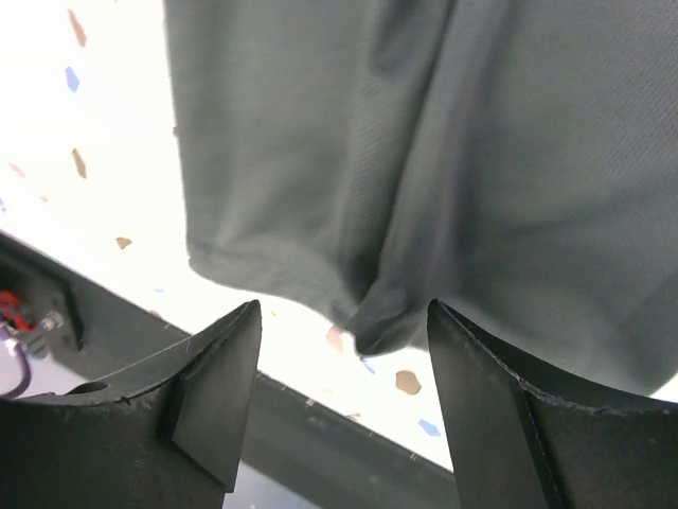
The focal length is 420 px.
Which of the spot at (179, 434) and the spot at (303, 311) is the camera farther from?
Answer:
The spot at (303, 311) sits farther back.
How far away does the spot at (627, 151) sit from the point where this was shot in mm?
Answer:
Maybe 115 millimetres.
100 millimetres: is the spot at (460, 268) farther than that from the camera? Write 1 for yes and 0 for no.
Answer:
1
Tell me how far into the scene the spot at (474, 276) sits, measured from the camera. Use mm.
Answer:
Around 154 millimetres.
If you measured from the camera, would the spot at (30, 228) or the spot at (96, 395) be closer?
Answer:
That would be the spot at (96, 395).
